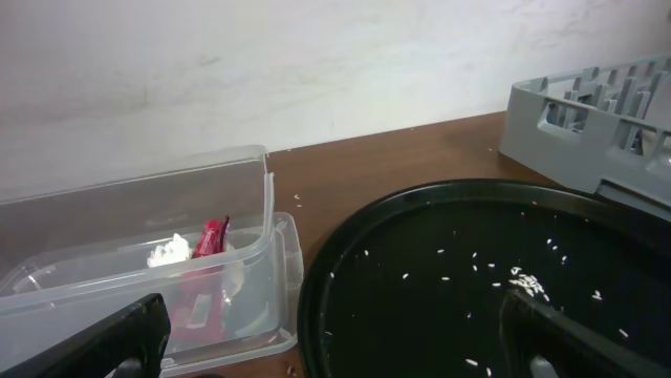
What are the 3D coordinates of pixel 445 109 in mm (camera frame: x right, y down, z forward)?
(214, -158, 669)

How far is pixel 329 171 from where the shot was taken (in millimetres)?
544

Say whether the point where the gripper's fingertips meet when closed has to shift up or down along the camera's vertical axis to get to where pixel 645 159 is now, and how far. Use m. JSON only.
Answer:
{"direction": "up", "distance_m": 0.065}

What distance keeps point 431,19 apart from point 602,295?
1.607 feet

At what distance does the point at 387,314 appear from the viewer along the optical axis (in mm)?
290

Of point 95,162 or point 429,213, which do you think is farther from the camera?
point 95,162

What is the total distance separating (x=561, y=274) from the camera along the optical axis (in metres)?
0.31

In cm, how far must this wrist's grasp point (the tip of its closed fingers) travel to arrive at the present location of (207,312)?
18.4

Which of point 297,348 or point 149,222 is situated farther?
point 149,222

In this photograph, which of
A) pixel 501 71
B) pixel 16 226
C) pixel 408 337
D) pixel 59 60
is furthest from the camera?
pixel 501 71

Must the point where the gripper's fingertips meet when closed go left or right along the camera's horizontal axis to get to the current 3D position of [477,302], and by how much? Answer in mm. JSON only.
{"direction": "right", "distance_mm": 122}

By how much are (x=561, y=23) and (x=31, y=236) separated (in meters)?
0.90

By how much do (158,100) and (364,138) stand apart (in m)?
0.36

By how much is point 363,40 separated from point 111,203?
448 millimetres

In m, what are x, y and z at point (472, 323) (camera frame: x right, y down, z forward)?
(0.110, 0.108, 0.273)

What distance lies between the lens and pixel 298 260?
1.182 ft

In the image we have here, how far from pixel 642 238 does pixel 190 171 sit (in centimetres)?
47.3

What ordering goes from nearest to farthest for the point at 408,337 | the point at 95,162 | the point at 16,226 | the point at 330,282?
the point at 408,337
the point at 330,282
the point at 16,226
the point at 95,162

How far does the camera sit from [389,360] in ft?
0.83

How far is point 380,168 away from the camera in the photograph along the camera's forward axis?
21.04 inches

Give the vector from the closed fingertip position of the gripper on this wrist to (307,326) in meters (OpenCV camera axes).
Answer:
(-0.022, 0.075, 0.176)

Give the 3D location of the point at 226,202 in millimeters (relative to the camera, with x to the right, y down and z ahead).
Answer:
(-131, 14, 408)

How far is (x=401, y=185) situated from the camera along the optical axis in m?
0.48

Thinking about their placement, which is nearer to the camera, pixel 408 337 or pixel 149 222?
pixel 408 337

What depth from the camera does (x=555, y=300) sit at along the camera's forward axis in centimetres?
28.5

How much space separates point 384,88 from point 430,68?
9.3 centimetres

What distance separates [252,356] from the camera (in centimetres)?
27.0
